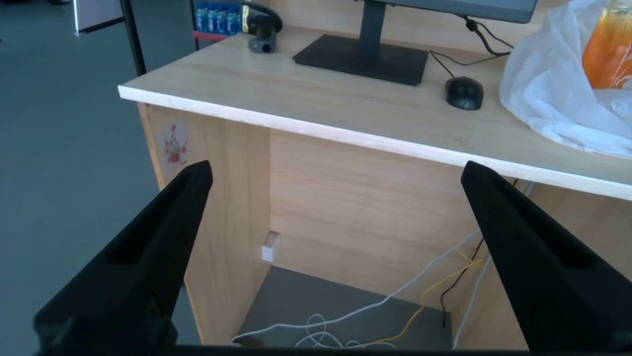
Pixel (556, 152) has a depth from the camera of 0.396 m.
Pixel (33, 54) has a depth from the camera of 2.494 m.
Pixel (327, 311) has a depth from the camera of 1.249 m.
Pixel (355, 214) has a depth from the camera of 1.105 m.
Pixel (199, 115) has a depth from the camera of 0.611 m.
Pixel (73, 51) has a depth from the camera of 2.544 m.
